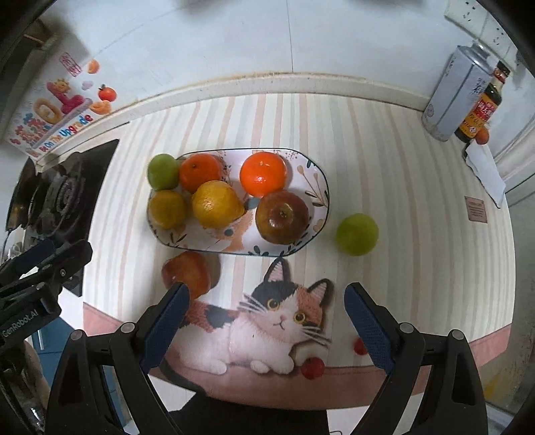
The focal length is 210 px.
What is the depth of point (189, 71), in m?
0.313
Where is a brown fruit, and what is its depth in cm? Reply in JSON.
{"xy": [281, 218], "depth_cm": 22.6}
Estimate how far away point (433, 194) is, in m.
0.268
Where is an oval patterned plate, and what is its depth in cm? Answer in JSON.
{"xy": [307, 181], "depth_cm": 28.7}
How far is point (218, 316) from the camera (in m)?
0.270
